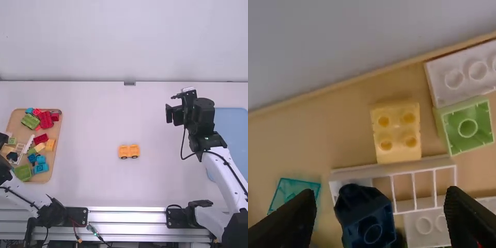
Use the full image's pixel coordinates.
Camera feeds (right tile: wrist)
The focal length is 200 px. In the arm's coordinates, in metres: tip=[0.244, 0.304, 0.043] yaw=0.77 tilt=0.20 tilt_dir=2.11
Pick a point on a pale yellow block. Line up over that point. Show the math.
Pale yellow block: at (397, 131)
Going straight down, the gripper lands at: (377, 156)
Gap right in the picture ≈ 0.014 m
Gap up in the picture ≈ 0.019 m
Picture right, in the arm's axes = (cos(yaw), sin(yaw)) = (cos(0.77), sin(0.77)) = (0.718, 0.696)
Picture up, in the arm's axes = (-sin(yaw), cos(yaw)) = (-0.696, 0.718)
Move = gap right · picture right + gap up · picture up = 0.014 · (0.718, 0.696) + 0.019 · (-0.696, 0.718) = (-0.003, 0.023) m
New position = tip + move = (0.244, 0.304) + (-0.003, 0.023) = (0.241, 0.327) m
Distance to move = √((-0.003)² + 0.023²) = 0.023 m
Lined up already (within 0.02 m)? 0.023 ≥ 0.02, so no
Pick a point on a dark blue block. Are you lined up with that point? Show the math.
Dark blue block: at (367, 217)
Going straight down, the gripper lands at: (377, 156)
Gap right in the picture ≈ -0.007 m
Gap up in the picture ≈ -0.031 m
Picture right, in the arm's axes = (cos(yaw), sin(yaw)) = (cos(0.77), sin(0.77)) = (0.718, 0.696)
Picture up, in the arm's axes = (-sin(yaw), cos(yaw)) = (-0.696, 0.718)
Move = gap right · picture right + gap up · picture up = -0.007 · (0.718, 0.696) + (-0.031) · (-0.696, 0.718) = (0.017, -0.027) m
New position = tip + move = (0.244, 0.304) + (0.017, -0.027) = (0.261, 0.277) m
Distance to move = √(0.017² + (-0.027)²) = 0.032 m
Lined up (within 0.02 m)? 0.032 ≥ 0.02, so no
